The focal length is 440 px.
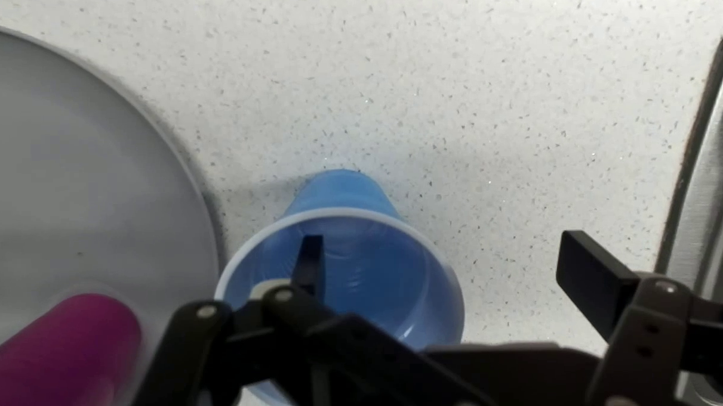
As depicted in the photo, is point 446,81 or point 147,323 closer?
point 446,81

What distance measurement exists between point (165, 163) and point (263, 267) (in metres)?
0.108

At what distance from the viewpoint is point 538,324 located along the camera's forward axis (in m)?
0.301

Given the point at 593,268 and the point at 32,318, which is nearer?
the point at 593,268

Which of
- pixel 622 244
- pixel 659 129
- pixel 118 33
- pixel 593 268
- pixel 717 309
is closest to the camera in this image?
pixel 717 309

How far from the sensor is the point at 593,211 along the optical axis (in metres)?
0.277

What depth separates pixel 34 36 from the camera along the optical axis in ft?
0.776

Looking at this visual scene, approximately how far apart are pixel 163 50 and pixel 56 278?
0.161m

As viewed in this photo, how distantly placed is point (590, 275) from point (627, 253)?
7.02 inches

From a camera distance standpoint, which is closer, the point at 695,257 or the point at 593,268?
the point at 593,268

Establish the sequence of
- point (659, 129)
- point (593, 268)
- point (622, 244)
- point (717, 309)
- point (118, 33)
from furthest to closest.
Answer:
point (622, 244) → point (659, 129) → point (118, 33) → point (593, 268) → point (717, 309)

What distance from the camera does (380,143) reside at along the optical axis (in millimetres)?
260

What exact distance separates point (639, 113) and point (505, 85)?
83 millimetres

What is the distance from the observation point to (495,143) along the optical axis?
26.1 centimetres

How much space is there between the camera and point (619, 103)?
0.256 m

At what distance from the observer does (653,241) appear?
284mm

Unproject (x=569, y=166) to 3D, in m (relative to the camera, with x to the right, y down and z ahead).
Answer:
(0.127, -0.022, 0.267)

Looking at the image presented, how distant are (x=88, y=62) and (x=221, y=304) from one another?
0.204 m

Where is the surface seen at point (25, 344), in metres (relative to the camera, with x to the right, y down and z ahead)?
(-0.174, 0.074, 0.226)

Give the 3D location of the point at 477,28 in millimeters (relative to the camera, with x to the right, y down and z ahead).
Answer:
(64, -97, 241)

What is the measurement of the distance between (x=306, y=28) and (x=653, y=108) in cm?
20.7

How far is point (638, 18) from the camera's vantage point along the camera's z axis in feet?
0.794

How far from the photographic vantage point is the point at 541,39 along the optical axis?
244mm
